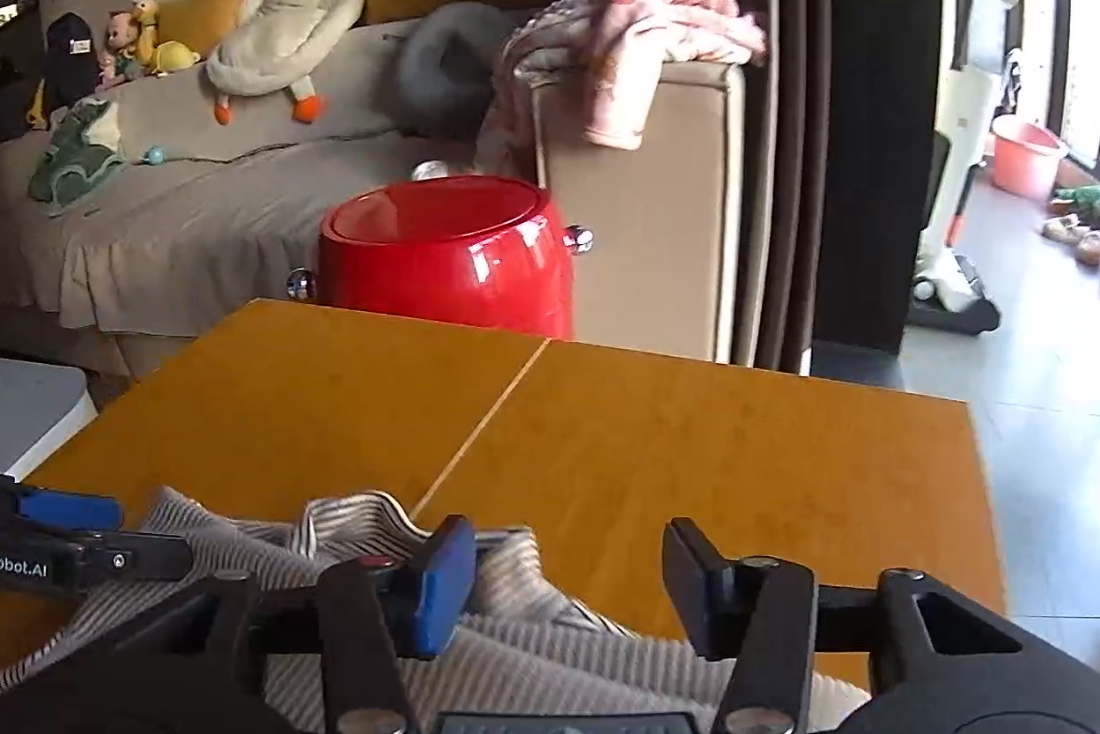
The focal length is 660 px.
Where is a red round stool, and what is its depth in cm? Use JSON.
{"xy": [481, 250], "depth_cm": 53.9}
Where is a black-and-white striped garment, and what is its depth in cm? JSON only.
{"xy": [525, 652], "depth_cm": 18.3}
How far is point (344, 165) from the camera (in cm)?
118.9
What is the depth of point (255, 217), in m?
1.009
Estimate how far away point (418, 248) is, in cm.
52.4
